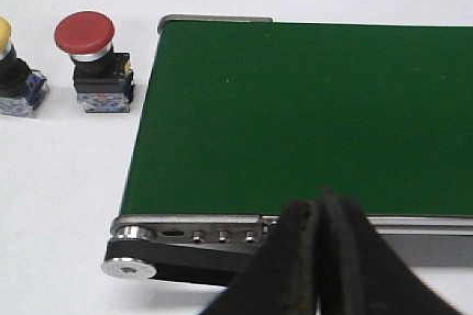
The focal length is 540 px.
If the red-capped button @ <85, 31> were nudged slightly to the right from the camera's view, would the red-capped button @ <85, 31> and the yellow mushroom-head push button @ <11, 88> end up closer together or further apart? Further apart.
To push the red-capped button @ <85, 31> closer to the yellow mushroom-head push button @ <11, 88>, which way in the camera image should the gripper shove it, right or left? Left.
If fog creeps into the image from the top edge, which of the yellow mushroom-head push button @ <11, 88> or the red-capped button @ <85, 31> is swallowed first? The red-capped button.
